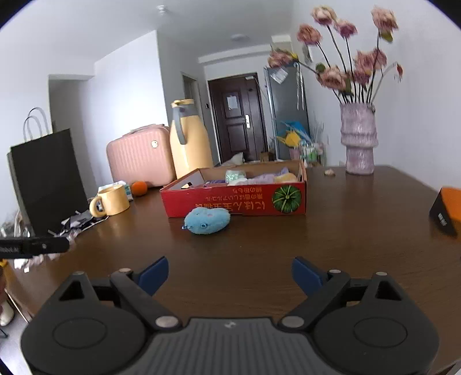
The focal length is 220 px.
The distance from the camera to the light blue plush toy located at [202, 220] is 393 mm.
The distance from the camera to the yellow mug located at [112, 198] is 597 mm.
The distance from the camera to the pink suitcase located at [140, 155] is 774 mm.
The distance from the camera to the yellow thermos jug located at [189, 141] is 681 mm.
The distance from the camera to the red cardboard box located at [269, 198] is 424 mm.
In the real world, the longest dimension of the light blue plush toy located at [202, 220] is about 89 mm.
